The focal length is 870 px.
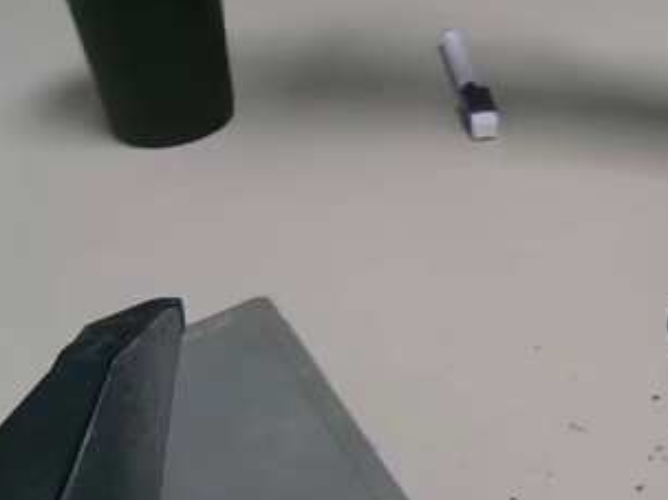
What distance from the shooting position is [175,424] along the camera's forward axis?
0.712ft

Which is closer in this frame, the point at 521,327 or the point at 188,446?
the point at 188,446

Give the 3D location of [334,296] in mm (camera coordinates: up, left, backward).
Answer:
(-16, 0, -303)

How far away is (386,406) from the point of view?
25.5 cm

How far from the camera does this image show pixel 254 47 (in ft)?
1.661

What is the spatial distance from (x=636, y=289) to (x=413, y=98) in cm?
17.9

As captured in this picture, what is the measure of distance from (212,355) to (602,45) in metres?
0.317

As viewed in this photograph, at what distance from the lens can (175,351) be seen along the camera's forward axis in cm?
12.2

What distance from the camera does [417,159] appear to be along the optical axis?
0.377 m

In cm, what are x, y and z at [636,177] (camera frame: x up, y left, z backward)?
(3.0, -12.2, -34.7)

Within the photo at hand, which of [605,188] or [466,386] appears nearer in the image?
[466,386]

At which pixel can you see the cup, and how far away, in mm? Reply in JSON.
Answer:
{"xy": [135, 1], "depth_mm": 368}

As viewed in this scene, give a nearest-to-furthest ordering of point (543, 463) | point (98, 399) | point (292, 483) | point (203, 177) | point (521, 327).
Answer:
point (98, 399) < point (292, 483) < point (543, 463) < point (521, 327) < point (203, 177)

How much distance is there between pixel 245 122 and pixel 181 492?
25.5cm

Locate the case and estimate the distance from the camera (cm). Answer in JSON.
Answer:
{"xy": [298, 485], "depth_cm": 19.7}

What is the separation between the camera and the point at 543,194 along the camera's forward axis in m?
0.343

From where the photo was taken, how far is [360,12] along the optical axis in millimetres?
538

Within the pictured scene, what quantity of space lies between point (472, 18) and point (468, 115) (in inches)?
5.52

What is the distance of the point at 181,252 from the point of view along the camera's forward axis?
33.5cm
